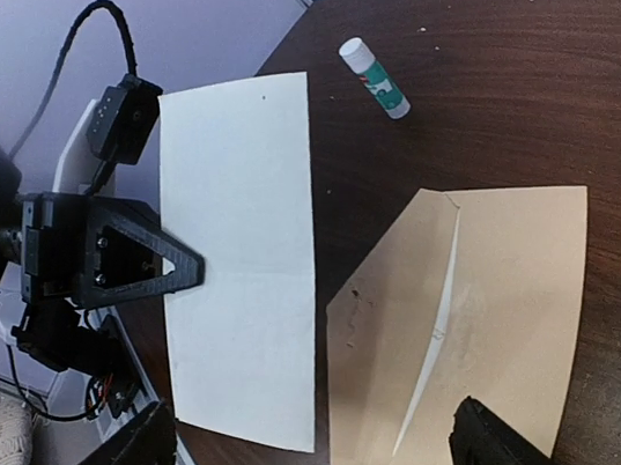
Operator: Facing the same way as the lens, would the envelope at (x=461, y=304) be off to your right or left?
Robot: Right
Operator: Using the usual image convention with the origin at the top-left corner, which has a smaller row index: the envelope at (x=461, y=304) or the small glue stick at (x=354, y=52)?
Robot: The small glue stick
Operator: Camera's view: is leftward or rightward the way to push the small glue stick at (x=354, y=52) so it ends up touching the envelope at (x=461, y=304)?
Robot: Rightward
Operator: A graduated filter darkens the photo progressively toward its top edge. Which of the envelope at (x=461, y=304) or the small glue stick at (x=354, y=52) gets darkened more?
Robot: The small glue stick
